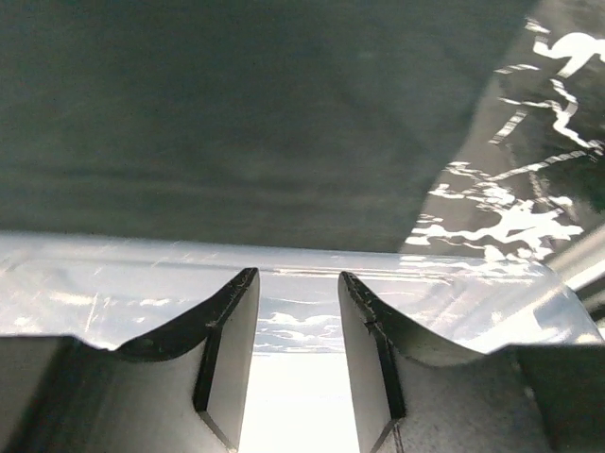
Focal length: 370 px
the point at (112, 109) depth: 132 mm
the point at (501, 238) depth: 201 mm
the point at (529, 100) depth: 128 mm
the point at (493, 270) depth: 226 mm
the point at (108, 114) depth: 134 mm
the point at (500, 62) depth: 116 mm
